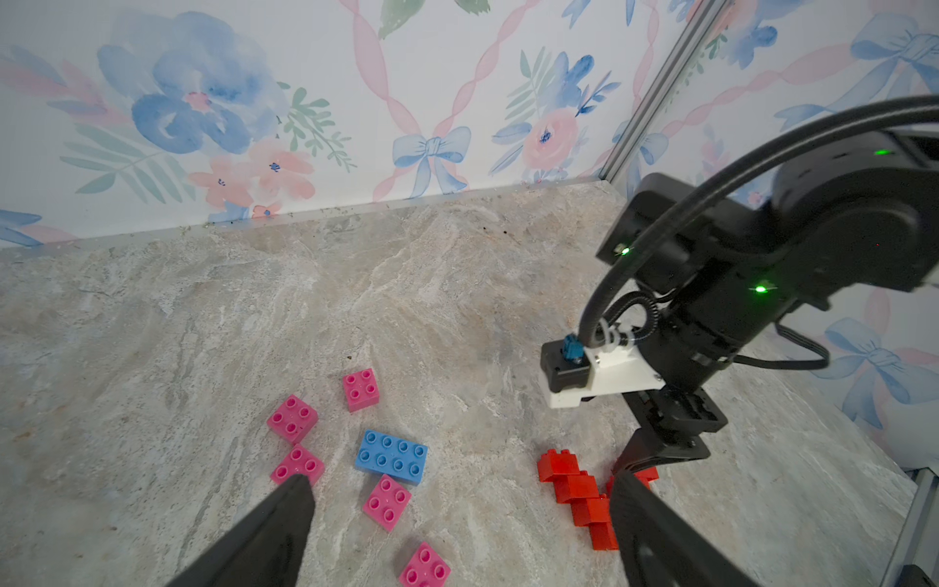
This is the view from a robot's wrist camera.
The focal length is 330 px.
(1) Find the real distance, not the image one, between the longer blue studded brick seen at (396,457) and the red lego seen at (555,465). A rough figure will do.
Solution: 164 millimetres
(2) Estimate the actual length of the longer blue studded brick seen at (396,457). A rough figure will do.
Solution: 63 millimetres
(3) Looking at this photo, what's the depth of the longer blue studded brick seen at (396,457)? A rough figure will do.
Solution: 314 millimetres
